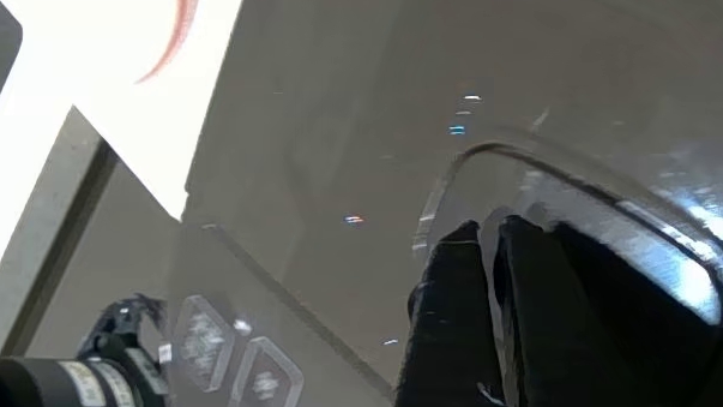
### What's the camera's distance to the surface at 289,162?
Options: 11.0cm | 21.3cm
21.3cm

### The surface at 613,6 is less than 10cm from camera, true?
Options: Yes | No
No

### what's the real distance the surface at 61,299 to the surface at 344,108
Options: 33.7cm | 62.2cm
62.2cm

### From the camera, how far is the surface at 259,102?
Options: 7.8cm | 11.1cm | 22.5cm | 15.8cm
22.5cm

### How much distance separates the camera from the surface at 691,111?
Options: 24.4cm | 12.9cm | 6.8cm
12.9cm

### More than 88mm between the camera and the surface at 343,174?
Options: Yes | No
Yes

